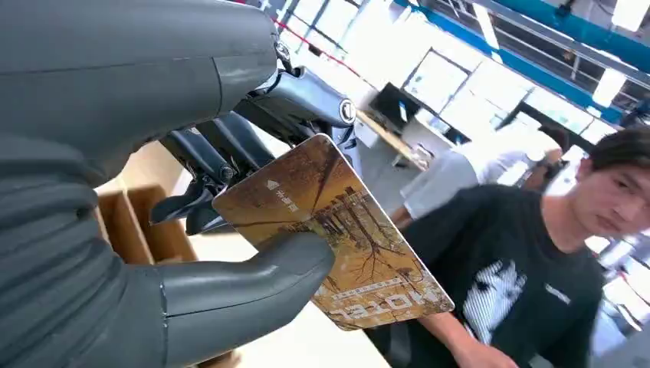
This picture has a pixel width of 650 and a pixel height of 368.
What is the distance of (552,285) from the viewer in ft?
1.97

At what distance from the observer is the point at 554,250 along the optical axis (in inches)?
23.81

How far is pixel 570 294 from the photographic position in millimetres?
598

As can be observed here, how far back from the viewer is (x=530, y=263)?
607 millimetres

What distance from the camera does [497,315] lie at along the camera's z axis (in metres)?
0.61

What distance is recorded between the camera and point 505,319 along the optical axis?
613 mm
